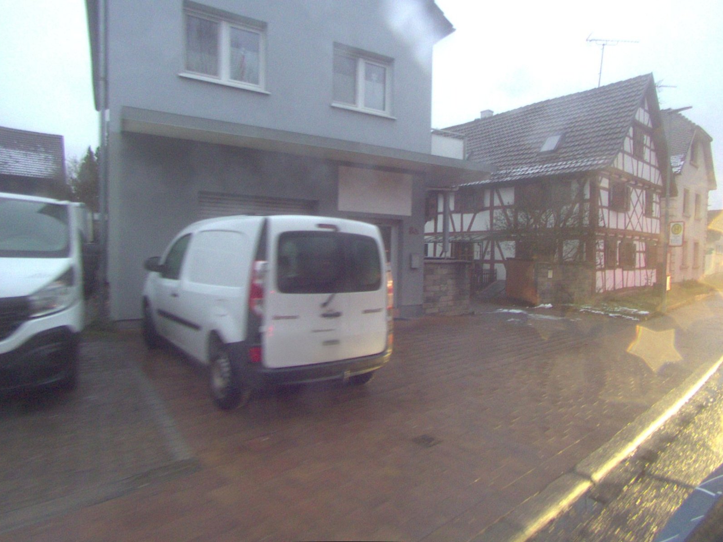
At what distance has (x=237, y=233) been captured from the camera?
4.18 metres

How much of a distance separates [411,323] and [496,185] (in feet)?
40.0

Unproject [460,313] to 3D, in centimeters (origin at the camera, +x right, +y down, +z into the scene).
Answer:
(255, 105, 1165)

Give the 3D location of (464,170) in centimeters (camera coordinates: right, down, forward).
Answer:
(241, -226, 1052)

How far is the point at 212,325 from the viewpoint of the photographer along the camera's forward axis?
426cm

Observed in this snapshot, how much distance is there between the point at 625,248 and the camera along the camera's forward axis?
18.2m

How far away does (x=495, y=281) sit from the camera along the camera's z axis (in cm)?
1935

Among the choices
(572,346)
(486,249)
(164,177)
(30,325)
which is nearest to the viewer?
(30,325)

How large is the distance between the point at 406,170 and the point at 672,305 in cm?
1157

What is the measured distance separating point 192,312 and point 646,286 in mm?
20287

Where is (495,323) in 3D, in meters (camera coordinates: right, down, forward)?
(2.97, 1.13, 10.09)

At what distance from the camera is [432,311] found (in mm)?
10981

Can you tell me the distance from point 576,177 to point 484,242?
4563 mm

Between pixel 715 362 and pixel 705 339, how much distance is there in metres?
2.56

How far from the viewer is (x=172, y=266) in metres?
5.51

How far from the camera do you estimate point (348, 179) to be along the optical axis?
9.40m

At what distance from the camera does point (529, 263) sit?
15386mm

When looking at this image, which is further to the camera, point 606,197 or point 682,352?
point 606,197

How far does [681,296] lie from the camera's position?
19.7 meters

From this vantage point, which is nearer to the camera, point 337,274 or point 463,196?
point 337,274

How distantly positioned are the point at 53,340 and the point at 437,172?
881cm

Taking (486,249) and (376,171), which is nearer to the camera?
(376,171)

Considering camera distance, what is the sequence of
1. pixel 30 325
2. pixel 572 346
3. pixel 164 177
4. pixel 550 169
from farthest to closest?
1. pixel 550 169
2. pixel 572 346
3. pixel 164 177
4. pixel 30 325
